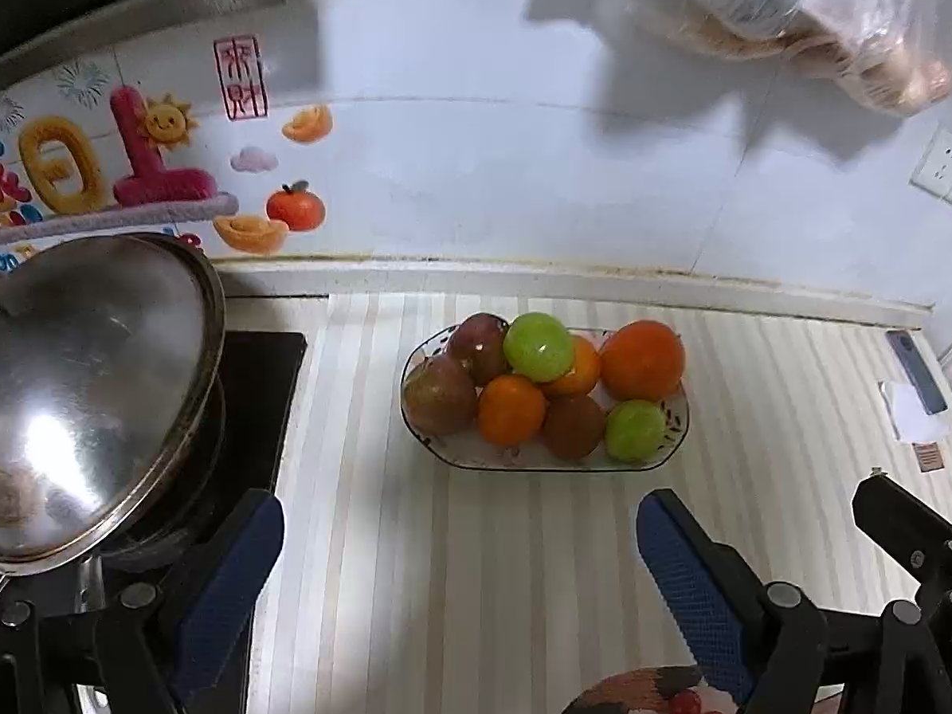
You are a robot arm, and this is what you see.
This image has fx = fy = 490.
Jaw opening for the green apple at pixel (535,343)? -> About 6.1 cm.
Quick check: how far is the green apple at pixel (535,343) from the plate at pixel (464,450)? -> About 11.2 cm.
